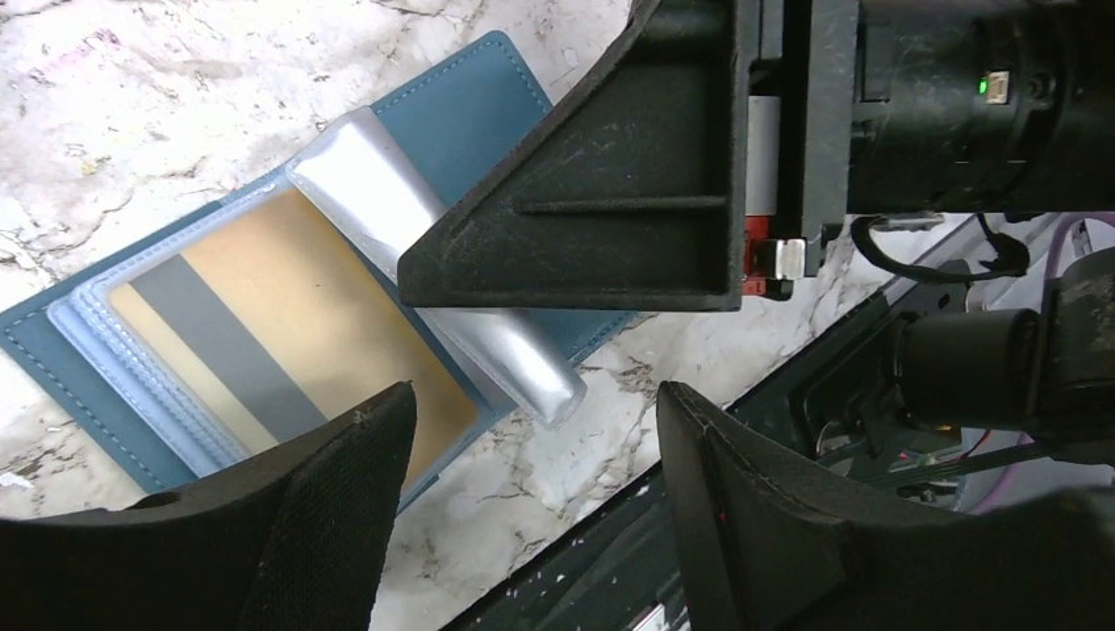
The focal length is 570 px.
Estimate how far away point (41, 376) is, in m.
0.136
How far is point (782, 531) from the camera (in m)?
0.068
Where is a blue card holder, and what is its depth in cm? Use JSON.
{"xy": [466, 111], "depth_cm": 19.6}
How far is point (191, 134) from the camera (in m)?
0.156
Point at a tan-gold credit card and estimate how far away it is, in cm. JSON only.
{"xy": [260, 312], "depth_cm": 16.2}
